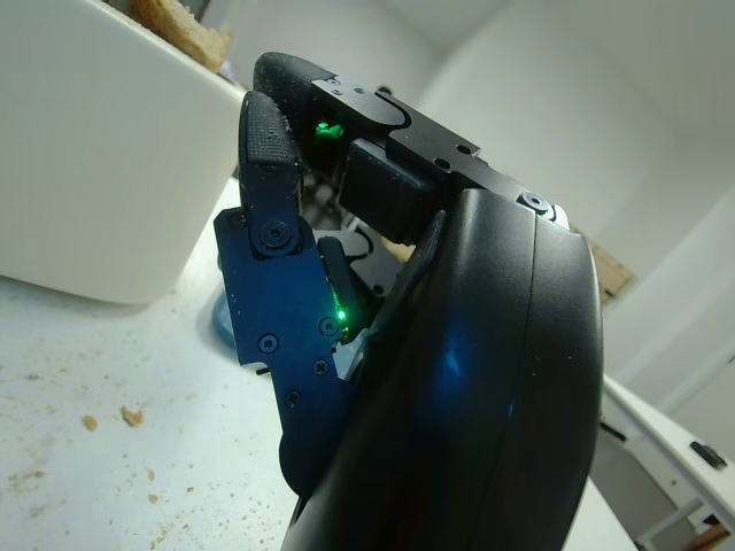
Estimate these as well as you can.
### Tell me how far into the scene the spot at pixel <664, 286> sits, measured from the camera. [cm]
319.7cm

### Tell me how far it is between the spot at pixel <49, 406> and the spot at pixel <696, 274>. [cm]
445.7cm

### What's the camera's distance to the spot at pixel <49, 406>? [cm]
16.0cm

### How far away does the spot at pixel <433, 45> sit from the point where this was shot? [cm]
402.5cm

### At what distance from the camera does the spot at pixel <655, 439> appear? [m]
1.162m

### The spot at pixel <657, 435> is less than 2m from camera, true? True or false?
true

